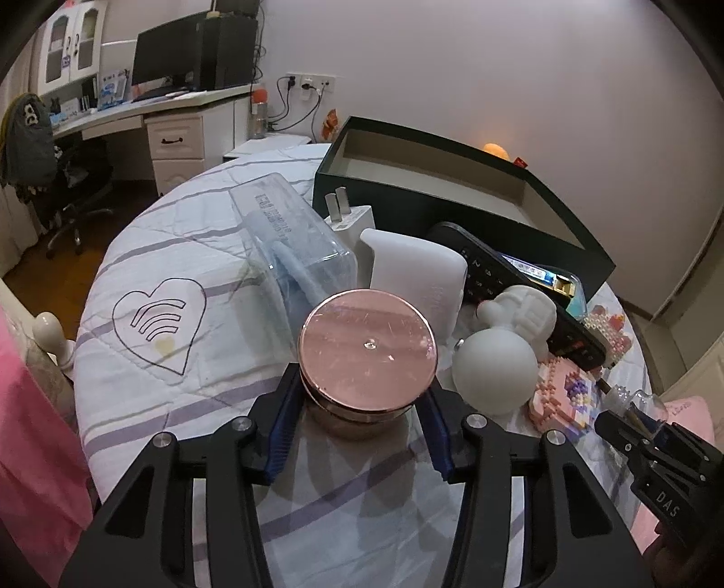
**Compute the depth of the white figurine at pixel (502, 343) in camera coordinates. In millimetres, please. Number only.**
110

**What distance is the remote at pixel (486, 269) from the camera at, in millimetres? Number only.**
141

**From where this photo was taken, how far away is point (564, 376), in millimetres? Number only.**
118

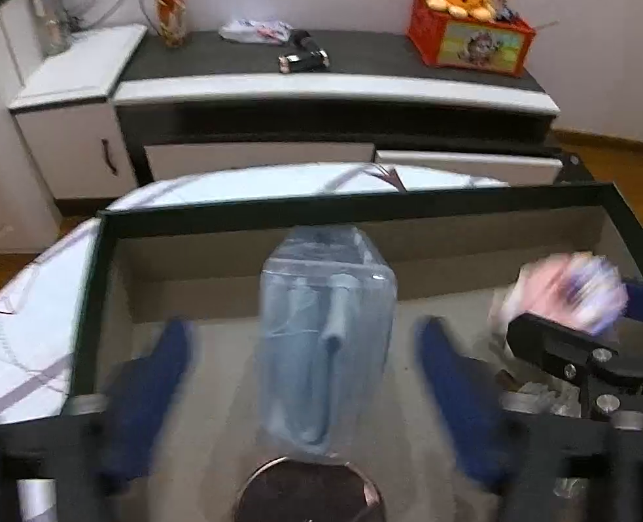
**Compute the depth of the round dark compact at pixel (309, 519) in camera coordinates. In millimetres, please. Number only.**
99

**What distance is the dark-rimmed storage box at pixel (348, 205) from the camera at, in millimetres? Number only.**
175

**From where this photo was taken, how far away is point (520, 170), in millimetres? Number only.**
1045

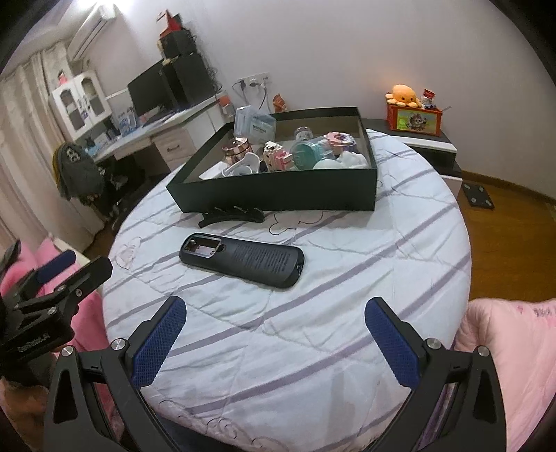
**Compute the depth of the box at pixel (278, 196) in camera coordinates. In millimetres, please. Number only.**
248

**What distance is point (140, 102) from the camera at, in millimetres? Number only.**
1274

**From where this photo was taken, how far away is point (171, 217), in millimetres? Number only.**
317

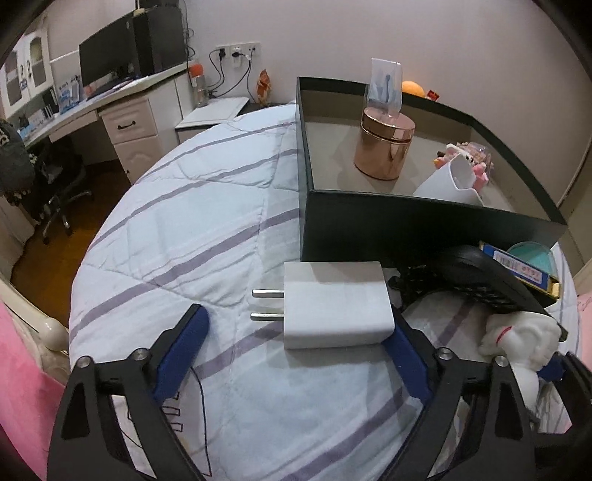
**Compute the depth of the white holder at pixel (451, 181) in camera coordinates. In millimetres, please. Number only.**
111

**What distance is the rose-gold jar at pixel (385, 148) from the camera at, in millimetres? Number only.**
159

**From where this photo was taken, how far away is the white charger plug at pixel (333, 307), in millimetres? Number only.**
94

